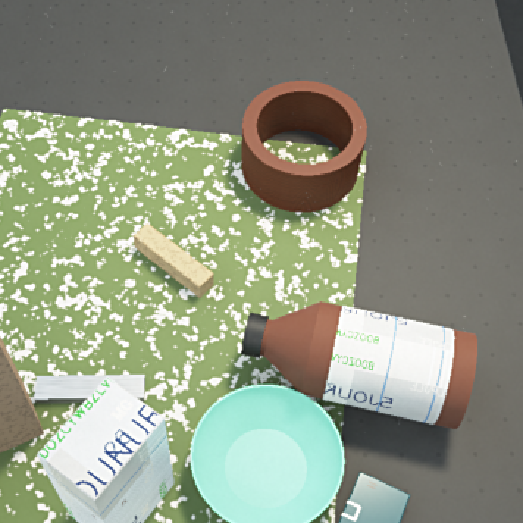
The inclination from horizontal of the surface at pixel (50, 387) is 0 degrees.
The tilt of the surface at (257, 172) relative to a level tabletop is 90 degrees.
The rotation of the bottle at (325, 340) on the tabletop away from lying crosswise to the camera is 13 degrees.
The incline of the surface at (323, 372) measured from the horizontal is 53 degrees.
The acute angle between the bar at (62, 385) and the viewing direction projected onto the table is 84 degrees.
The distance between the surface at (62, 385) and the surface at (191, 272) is 126mm.
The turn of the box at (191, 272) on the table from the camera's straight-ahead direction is 53 degrees.
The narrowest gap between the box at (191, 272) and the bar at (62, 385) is 77mm.
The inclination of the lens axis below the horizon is 58 degrees.
